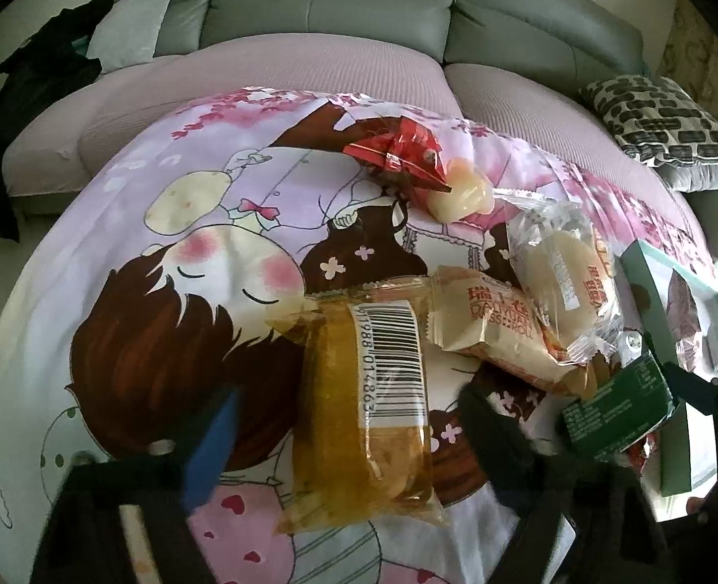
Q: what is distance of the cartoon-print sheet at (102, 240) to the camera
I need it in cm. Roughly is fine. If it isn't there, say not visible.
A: About 16 cm.
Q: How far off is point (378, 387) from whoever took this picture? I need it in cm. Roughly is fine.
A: About 9 cm.
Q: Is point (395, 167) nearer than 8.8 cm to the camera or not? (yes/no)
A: No.
